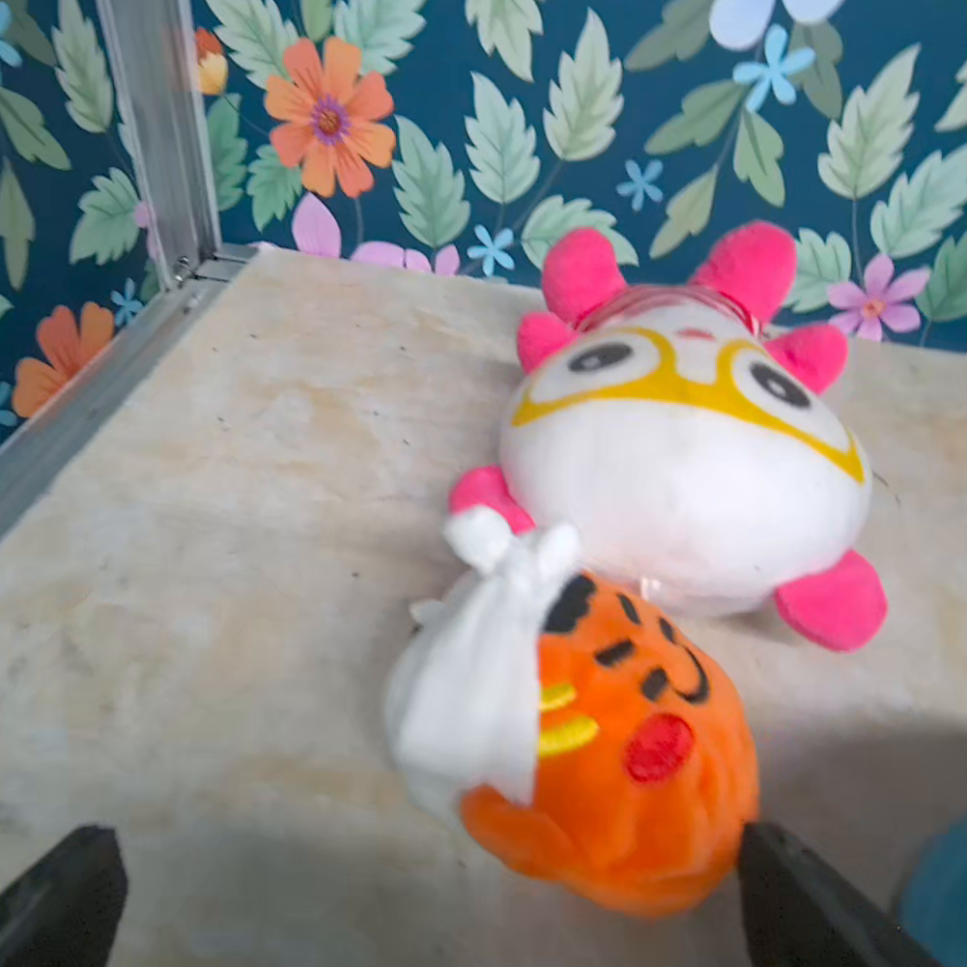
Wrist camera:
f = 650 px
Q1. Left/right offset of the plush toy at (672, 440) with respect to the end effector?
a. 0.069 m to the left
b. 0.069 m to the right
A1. b.

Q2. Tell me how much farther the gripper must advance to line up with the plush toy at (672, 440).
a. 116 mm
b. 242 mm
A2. a.

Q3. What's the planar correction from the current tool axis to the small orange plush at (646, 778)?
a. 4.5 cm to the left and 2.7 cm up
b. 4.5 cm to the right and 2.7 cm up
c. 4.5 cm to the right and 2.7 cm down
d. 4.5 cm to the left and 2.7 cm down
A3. c.

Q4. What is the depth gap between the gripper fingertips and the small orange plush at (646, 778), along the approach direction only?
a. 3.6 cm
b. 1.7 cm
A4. a.

